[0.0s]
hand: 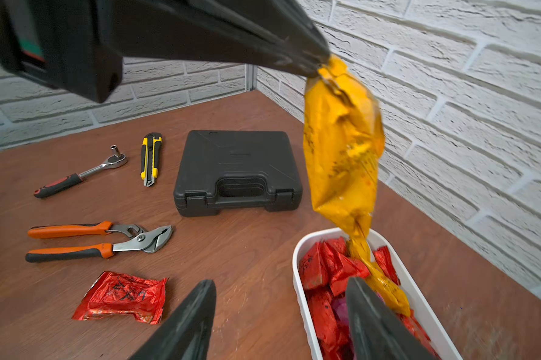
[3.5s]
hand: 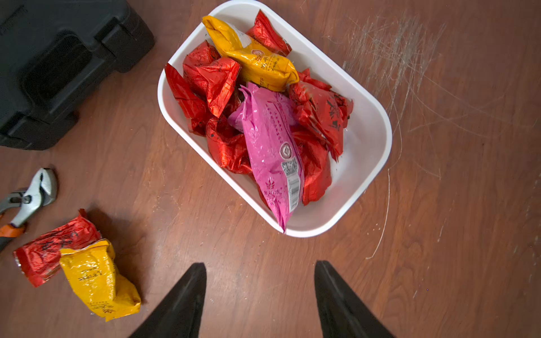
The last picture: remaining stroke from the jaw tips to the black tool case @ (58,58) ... 20 cm
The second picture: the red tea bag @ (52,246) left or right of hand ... Left
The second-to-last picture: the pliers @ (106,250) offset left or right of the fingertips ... Left by 27 cm
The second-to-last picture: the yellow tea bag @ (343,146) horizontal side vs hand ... Right
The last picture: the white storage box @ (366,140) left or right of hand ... Right
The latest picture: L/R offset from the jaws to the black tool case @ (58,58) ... Left by 25 cm
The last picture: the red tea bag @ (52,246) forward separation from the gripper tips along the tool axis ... 12 cm
